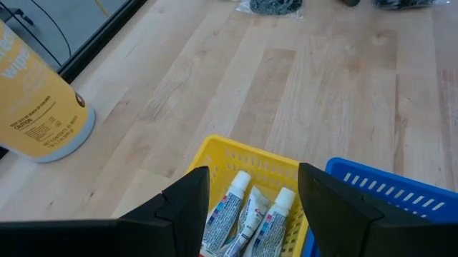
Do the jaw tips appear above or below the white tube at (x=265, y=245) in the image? Above
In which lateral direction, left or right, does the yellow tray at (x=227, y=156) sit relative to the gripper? Left
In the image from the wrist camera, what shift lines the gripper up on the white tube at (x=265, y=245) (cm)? Right 2.1 cm; down 11.6 cm
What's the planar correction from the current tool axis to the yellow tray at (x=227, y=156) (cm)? Left 1.4 cm; down 5.5 cm
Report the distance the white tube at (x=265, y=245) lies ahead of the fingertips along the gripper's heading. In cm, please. 6.6 cm
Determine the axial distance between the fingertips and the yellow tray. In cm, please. 12.8 cm
